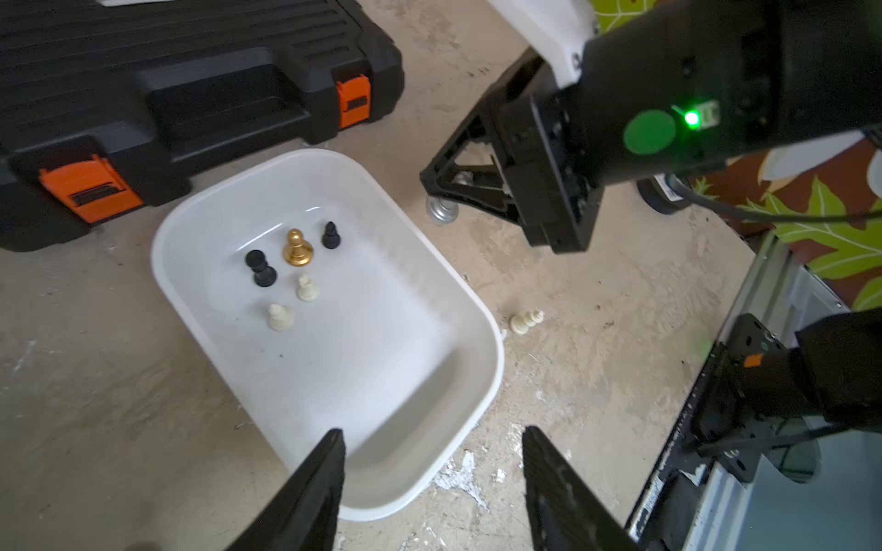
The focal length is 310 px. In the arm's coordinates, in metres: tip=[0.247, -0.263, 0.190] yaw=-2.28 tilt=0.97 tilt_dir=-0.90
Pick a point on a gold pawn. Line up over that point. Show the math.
Gold pawn: pixel (298, 249)
Where the gripper would land: (381, 442)
Gap right in the image ≈ -0.087 m
Gap up in the image ≈ 0.144 m
Image right, in the arm's axes = (cos(yaw), sin(yaw)) = (cos(-2.28), sin(-2.28)) = (-0.651, -0.759)
Image up, in the arm's axes = (-sin(yaw), cos(yaw)) = (0.759, -0.651)
Move = gap right × image right + gap up × image up = -0.087 × (-0.651, -0.759) + 0.144 × (0.759, -0.651) = (0.166, -0.028) m
Goal = tip + move = (0.247, -0.263) + (0.166, -0.028) = (0.413, -0.291) m
Distance to move = √(0.166² + (-0.028)²) = 0.168 m
Lined up to begin with (within 0.02 m)? 0.168 ≥ 0.02, so no
